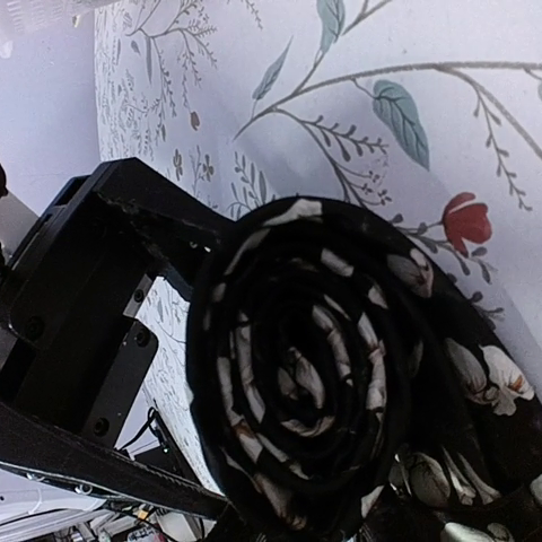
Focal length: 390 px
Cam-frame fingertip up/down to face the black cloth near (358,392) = up
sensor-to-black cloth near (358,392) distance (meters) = 0.077
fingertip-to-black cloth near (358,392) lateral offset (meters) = right 0.009
